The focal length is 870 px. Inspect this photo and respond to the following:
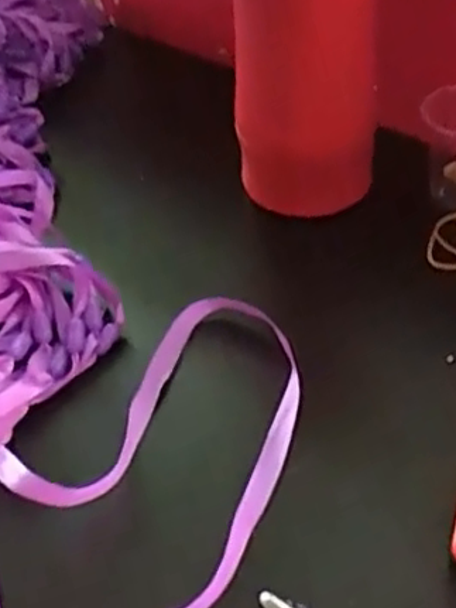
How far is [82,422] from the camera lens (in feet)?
1.348

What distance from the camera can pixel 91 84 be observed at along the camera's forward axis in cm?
59.5

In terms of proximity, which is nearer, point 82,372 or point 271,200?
point 82,372

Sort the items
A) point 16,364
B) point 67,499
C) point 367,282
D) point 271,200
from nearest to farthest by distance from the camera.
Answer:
point 67,499 < point 16,364 < point 271,200 < point 367,282

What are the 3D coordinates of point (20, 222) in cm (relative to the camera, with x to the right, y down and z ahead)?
(-10.4, -4.1, 44.3)

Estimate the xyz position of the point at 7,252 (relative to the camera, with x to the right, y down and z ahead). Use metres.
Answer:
(-0.102, -0.024, 0.409)

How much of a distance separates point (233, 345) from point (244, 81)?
12.9 cm

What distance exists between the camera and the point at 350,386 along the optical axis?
0.582 metres

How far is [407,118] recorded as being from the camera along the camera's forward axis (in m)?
0.542

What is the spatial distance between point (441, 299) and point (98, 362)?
24.9 cm

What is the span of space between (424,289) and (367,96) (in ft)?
0.559

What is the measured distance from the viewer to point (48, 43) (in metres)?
0.586

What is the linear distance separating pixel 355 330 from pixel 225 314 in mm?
174

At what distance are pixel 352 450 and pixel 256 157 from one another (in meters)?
0.237

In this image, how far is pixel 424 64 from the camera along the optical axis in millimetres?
493

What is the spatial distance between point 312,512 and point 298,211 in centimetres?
23.3

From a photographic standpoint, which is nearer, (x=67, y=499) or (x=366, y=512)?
(x=67, y=499)

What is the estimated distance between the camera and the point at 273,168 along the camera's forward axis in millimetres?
443

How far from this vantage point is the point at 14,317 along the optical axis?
0.412 m

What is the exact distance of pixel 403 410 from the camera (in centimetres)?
57.7

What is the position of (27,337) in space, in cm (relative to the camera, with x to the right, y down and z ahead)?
(-9.2, 1.5, 40.6)

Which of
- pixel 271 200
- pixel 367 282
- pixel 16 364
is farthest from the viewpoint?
pixel 367 282

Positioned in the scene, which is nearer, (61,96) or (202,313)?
(202,313)
